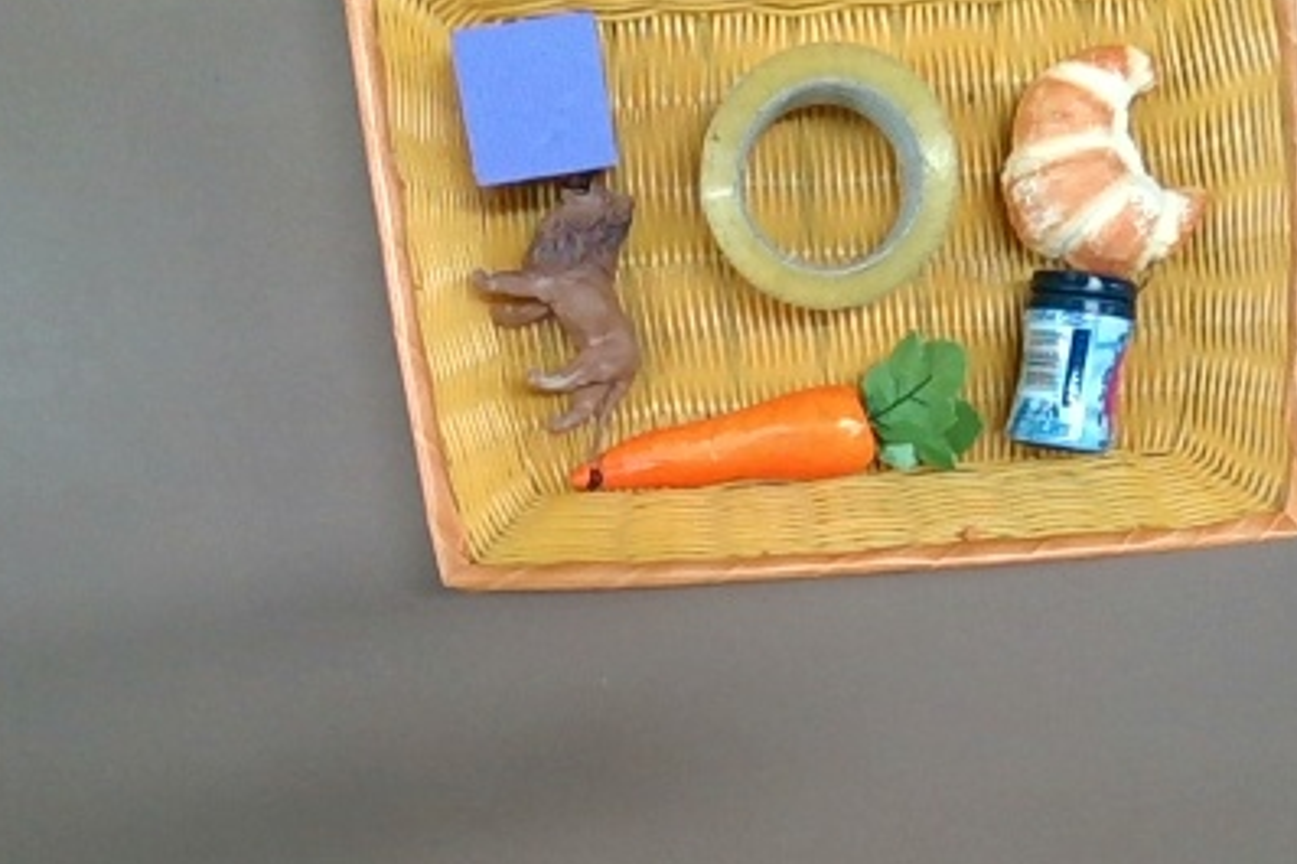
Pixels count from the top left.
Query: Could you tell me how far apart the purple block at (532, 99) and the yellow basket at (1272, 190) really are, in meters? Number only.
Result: 0.318
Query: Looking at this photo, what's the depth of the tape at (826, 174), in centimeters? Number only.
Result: 58.4
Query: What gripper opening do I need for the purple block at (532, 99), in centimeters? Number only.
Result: 6.0
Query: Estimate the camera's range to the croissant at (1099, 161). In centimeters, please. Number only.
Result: 54.0
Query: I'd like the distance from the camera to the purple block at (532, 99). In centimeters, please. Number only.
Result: 51.4
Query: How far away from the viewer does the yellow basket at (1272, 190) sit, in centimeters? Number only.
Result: 54.3
